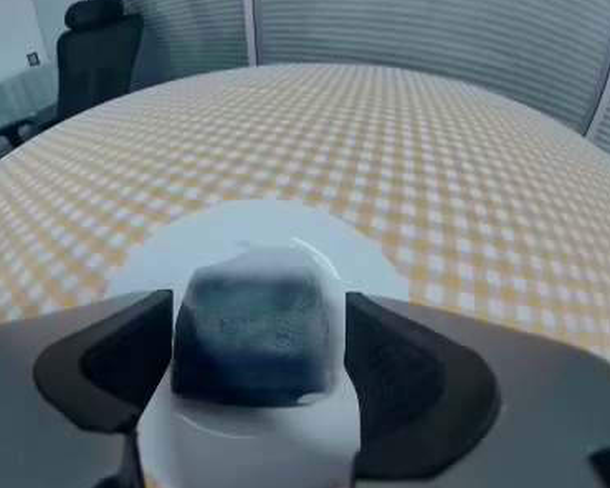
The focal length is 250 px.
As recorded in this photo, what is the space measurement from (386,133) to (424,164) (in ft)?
0.206

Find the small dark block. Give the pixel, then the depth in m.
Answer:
(255, 320), 0.091 m

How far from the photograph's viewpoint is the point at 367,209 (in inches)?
7.16

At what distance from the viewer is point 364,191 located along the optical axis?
194mm

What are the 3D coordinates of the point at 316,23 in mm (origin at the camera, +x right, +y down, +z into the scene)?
(63, -609, 539)

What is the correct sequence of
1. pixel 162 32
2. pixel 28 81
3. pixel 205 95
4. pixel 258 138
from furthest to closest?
pixel 28 81 > pixel 162 32 > pixel 205 95 > pixel 258 138

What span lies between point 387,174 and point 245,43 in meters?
0.776

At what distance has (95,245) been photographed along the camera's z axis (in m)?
0.139

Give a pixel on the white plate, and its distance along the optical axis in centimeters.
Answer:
(202, 239), 14.5 centimeters

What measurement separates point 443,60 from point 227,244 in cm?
72.5

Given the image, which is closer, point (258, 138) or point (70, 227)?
point (70, 227)

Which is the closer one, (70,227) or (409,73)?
(70,227)

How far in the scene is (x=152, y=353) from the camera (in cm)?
7.6

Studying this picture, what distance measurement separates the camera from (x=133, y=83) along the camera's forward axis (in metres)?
0.914

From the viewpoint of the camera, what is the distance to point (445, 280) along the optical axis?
0.485 feet

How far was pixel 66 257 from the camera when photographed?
12.9cm

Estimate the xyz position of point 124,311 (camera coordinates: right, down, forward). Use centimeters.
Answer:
(-5.4, 2.4, 6.7)

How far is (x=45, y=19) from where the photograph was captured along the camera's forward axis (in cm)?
70.2

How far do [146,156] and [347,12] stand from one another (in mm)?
666
